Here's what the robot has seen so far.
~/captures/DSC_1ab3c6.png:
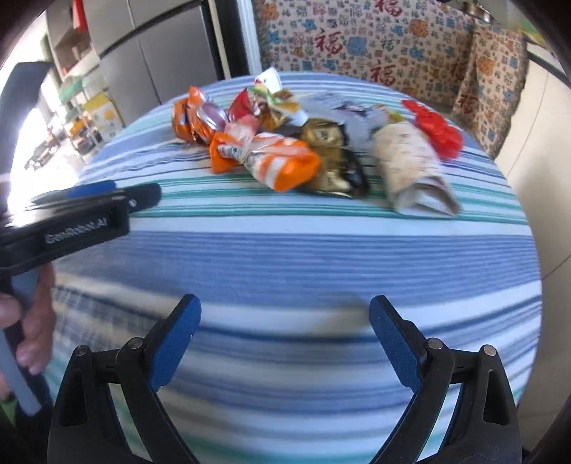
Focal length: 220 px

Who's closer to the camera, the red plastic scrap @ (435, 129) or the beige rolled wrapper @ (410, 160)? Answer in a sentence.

The beige rolled wrapper is closest.

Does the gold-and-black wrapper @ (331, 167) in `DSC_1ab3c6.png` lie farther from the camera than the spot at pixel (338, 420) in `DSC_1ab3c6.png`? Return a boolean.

True

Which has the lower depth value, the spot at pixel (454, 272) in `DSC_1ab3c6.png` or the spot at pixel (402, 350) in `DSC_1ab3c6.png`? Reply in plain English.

The spot at pixel (402, 350) in `DSC_1ab3c6.png`, by the look of it.

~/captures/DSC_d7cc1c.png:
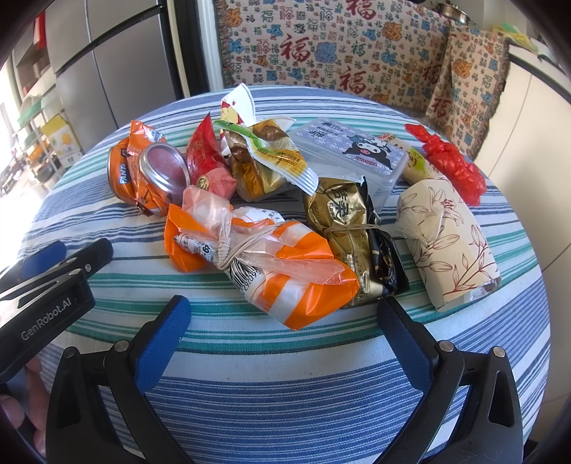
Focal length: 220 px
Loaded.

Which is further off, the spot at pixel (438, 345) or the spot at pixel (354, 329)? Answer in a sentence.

It would be the spot at pixel (354, 329).

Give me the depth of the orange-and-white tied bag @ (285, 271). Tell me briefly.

9.2 cm.

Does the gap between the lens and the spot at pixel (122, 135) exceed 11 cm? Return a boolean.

True

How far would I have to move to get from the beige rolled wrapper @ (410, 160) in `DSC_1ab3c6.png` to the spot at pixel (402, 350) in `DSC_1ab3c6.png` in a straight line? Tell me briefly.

Somewhere around 12.2 cm.

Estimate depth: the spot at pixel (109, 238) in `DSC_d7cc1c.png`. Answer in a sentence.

The camera is 14.0 cm from the spot at pixel (109, 238) in `DSC_d7cc1c.png`.

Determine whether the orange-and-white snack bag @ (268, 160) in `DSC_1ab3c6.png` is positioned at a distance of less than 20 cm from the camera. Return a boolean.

True

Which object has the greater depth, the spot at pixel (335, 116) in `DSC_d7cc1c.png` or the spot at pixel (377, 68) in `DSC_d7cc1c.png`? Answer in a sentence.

The spot at pixel (377, 68) in `DSC_d7cc1c.png` is further.

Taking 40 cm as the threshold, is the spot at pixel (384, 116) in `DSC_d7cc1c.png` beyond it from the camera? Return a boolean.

False

